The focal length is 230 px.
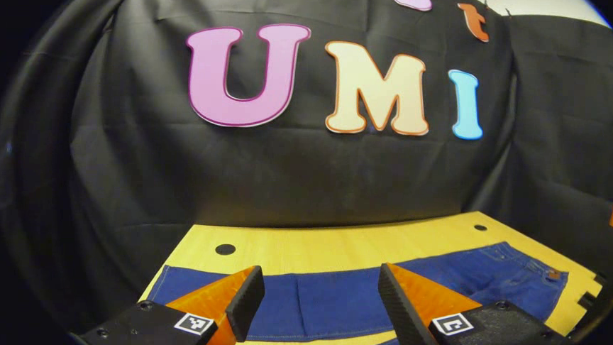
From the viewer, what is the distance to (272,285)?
396 millimetres

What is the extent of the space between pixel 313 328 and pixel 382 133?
57.0 centimetres

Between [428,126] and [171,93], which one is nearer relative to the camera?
[171,93]

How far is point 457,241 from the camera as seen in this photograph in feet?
1.93

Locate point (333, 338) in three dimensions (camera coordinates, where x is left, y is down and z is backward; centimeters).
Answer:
(-3.7, 30.4, -27.0)

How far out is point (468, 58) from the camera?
638 millimetres

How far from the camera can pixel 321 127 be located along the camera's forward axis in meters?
0.58

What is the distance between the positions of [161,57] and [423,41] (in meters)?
0.83

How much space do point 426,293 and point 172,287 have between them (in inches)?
17.46

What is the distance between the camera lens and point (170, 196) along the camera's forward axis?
0.55 meters

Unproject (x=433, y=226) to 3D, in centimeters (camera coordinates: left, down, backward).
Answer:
(-45.0, 22.0, -70.1)

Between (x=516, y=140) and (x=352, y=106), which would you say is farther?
(x=516, y=140)

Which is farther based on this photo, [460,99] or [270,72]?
[460,99]

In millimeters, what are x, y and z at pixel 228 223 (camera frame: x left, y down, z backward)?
(221, 162, -595)

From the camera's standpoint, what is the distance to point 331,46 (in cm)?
53.6

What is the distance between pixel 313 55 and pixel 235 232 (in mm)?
584

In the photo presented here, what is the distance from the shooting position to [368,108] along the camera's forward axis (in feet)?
1.91

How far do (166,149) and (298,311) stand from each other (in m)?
0.52

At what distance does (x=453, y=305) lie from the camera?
0.07m

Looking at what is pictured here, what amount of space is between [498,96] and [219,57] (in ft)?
3.59

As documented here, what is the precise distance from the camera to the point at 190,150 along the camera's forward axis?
0.53 meters
